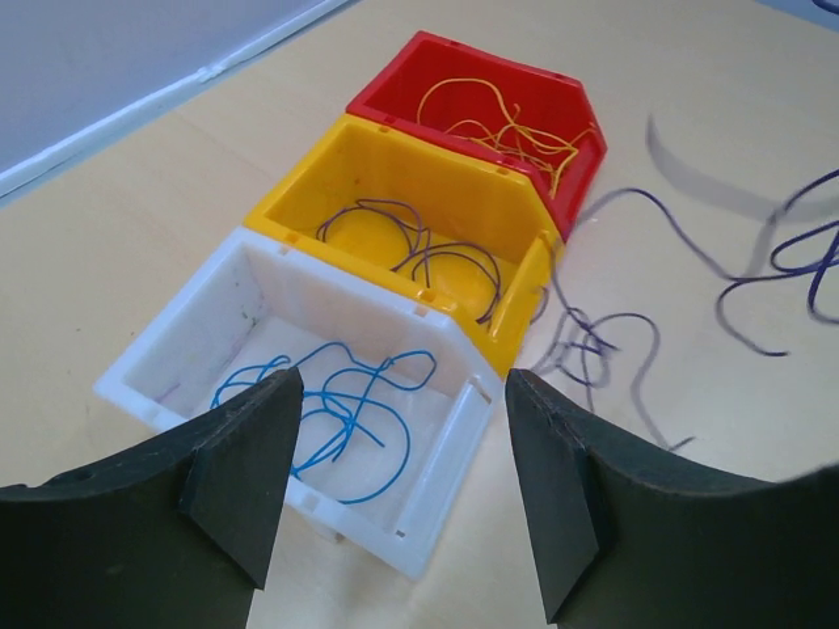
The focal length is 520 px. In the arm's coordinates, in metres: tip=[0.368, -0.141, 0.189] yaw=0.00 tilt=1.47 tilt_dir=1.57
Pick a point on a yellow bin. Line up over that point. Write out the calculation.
Yellow bin: pixel (467, 199)
Going straight down, the gripper lands at: (407, 496)
Offset right in the picture ≈ 0.038 m
Offset up in the picture ≈ 0.198 m
Picture right, in the arm's axes = (cos(yaw), sin(yaw)) = (cos(0.00), sin(0.00)) = (1.000, 0.000)
Picture up, in the arm's axes = (-sin(yaw), cos(yaw)) = (0.000, 1.000)
Move = offset right × picture right + offset up × picture up = 0.038 × (1.000, 0.000) + 0.198 × (0.000, 1.000) = (0.038, 0.198) m
New position = tip + move = (0.368, -0.141) + (0.038, 0.198) = (0.406, 0.057) m
Distance to move = √(0.038² + 0.198²) = 0.202 m
Lined up to begin with (within 0.02 m)? 0.202 ≥ 0.02, so no
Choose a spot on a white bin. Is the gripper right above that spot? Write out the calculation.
White bin: pixel (260, 300)
Going straight down, the gripper lands at: (407, 496)
Offset right in the picture ≈ -0.100 m
Offset up in the picture ≈ 0.128 m
Picture right, in the arm's axes = (cos(yaw), sin(yaw)) = (cos(0.00), sin(0.00)) = (1.000, 0.000)
Picture up, in the arm's axes = (-sin(yaw), cos(yaw)) = (0.000, 1.000)
Move = offset right × picture right + offset up × picture up = -0.100 × (1.000, 0.000) + 0.128 × (0.000, 1.000) = (-0.100, 0.128) m
New position = tip + move = (0.368, -0.141) + (-0.100, 0.128) = (0.268, -0.013) m
Distance to move = √((-0.100)² + 0.128²) = 0.162 m
Lined up (within 0.02 m)? 0.162 ≥ 0.02, so no
